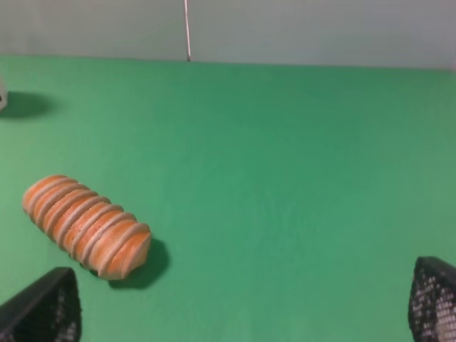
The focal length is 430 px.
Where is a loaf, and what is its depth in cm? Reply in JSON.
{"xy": [102, 236], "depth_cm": 38.1}
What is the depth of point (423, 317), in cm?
11.3
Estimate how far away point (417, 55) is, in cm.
62.8
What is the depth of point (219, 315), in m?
0.370
